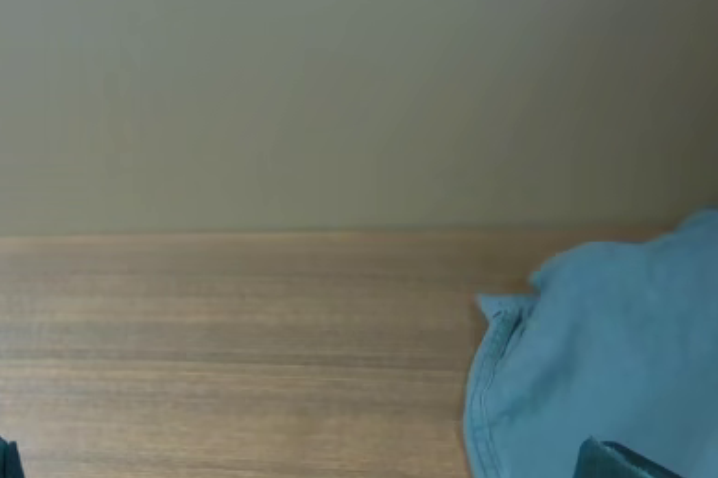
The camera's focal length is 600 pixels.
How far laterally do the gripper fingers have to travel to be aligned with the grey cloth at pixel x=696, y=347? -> 9.1 in right to line up with the grey cloth at pixel x=696, y=347.
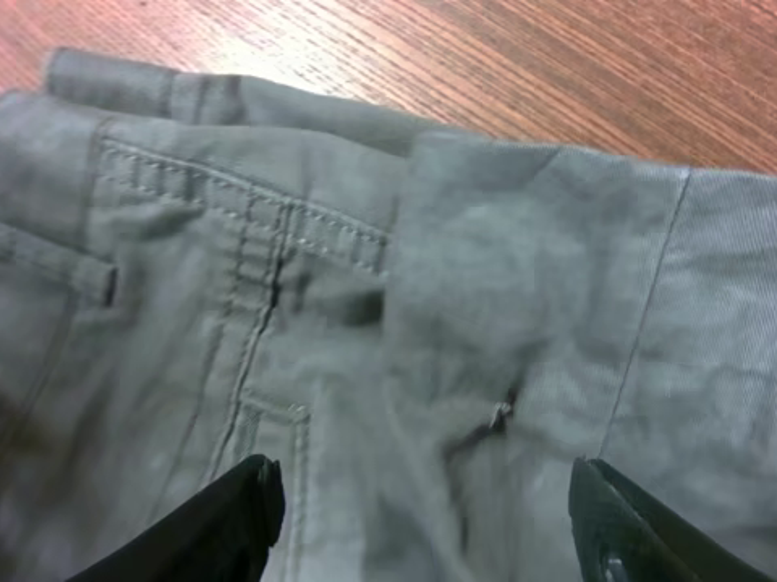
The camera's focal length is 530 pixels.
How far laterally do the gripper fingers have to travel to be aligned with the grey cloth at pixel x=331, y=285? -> 1.1 in left to line up with the grey cloth at pixel x=331, y=285.
